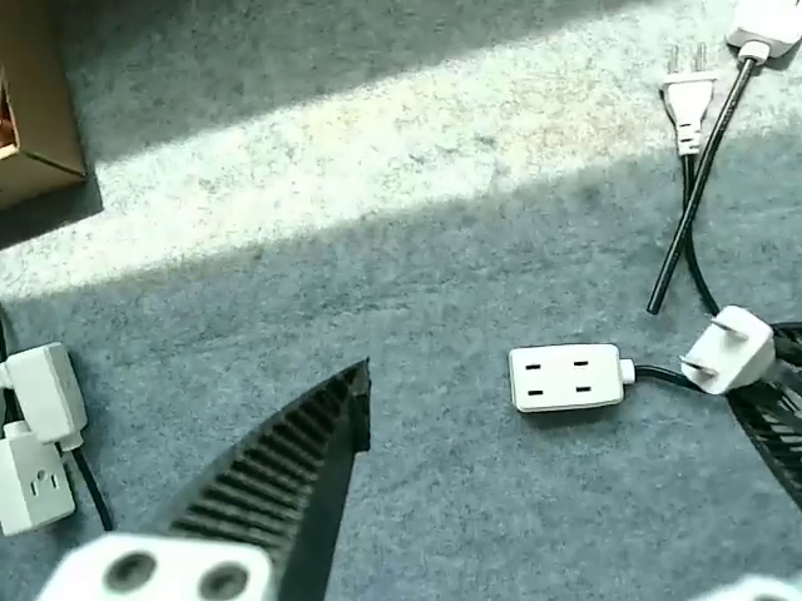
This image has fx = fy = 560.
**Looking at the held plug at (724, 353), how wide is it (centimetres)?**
2.4 cm

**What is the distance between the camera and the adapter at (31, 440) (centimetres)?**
29.6 cm

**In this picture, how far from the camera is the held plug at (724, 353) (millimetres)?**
149 mm

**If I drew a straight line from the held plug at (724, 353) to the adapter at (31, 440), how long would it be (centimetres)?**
32.0 cm

